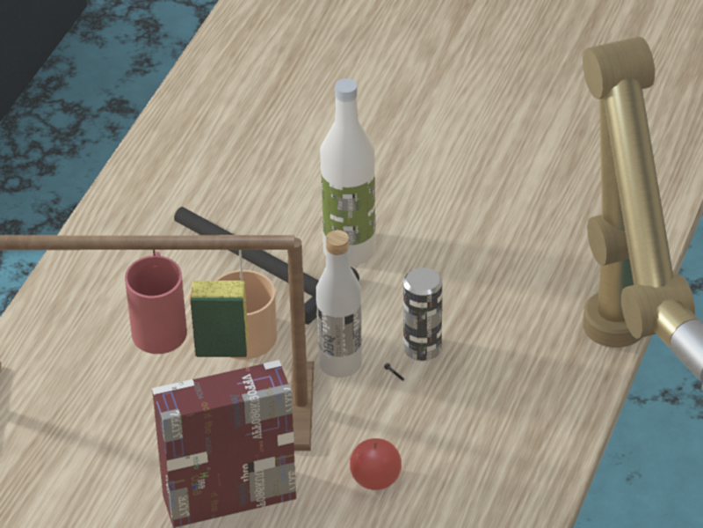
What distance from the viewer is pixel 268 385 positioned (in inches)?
122.01

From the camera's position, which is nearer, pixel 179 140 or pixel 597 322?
pixel 597 322

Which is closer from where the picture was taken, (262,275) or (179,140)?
(262,275)

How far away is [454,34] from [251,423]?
3.455 ft

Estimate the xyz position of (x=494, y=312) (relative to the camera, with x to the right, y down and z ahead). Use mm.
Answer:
(201, 69, 3481)

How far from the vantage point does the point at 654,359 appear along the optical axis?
4.28 meters

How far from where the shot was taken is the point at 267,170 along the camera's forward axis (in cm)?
371.4

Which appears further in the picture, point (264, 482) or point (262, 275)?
point (262, 275)

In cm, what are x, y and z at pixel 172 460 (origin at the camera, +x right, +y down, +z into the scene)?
(-22.5, 24.7, 311.2)

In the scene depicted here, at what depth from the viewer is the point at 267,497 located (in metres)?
3.21

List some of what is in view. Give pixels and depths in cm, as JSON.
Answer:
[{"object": "mug", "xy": [155, 304], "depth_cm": 312.3}, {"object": "sponge", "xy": [219, 319], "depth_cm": 318.8}]

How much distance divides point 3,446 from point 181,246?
40.1 centimetres

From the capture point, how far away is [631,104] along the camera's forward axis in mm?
3168

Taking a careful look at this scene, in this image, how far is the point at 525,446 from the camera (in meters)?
3.29

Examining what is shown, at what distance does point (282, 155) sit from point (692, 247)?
105.1cm

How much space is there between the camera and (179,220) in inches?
142.15

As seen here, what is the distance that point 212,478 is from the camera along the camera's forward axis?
3155 mm

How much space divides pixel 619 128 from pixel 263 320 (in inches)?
22.45
